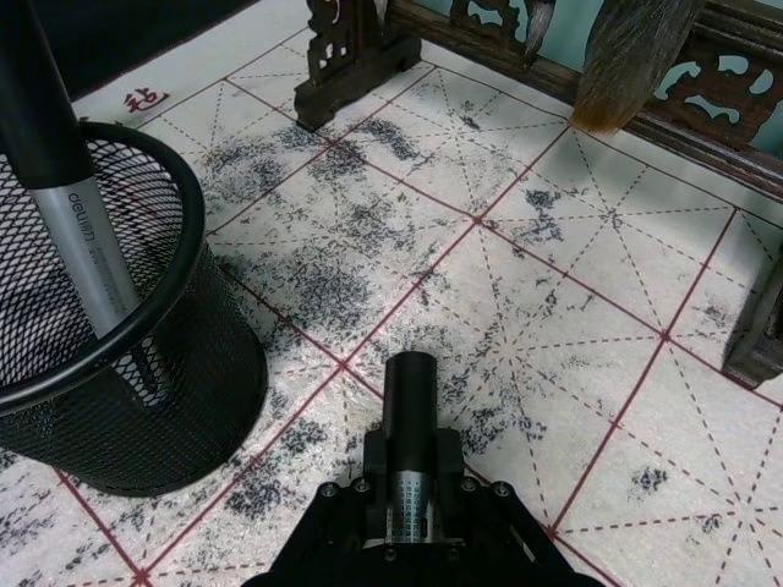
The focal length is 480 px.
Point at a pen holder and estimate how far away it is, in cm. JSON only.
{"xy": [75, 415], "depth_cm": 11.3}
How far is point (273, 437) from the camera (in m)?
0.183
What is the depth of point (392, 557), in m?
0.109
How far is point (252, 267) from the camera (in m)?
0.226
